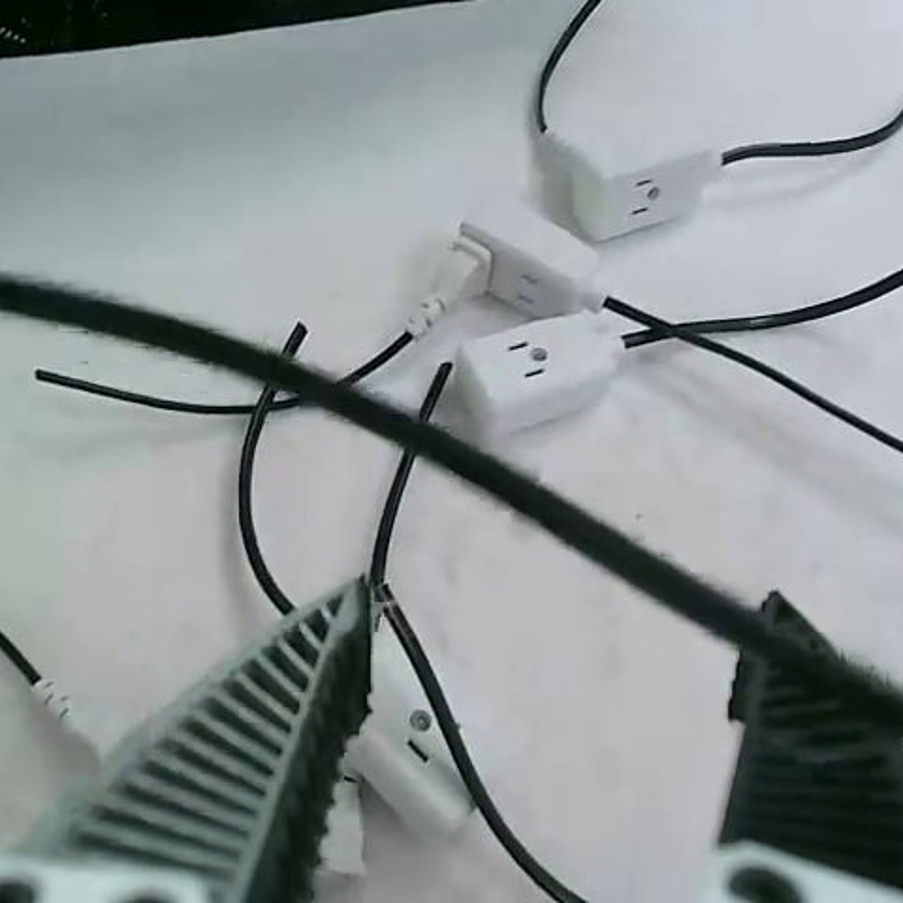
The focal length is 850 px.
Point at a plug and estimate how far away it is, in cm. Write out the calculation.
Position in the image: (529, 375)
Endpoints: (462, 395), (622, 346)
Size in pixels = sqrt((622 - 462)^2 + (395 - 346)^2) = 167 px
Physical size ≈ 5.9 cm
Distance = focal length * physical size / size in pixels = 850 * 5.9 / 167 = 30.0 cm
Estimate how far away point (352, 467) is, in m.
0.284
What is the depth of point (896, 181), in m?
0.350
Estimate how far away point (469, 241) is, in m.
0.303
